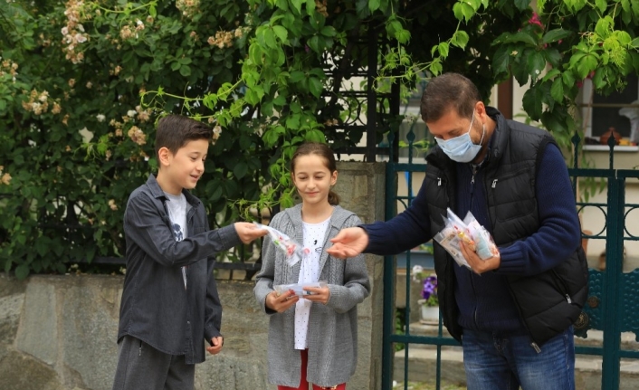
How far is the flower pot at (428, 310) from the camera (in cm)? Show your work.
Endpoints: (423, 299), (423, 324)
True size: about 20.1 cm
Size in the image = 324 - 299 = 25 px
Focal length: about 1030 px
Depth = focal length * true size / size in the image = 1030 * 20.1 / 25 = 828.1 cm
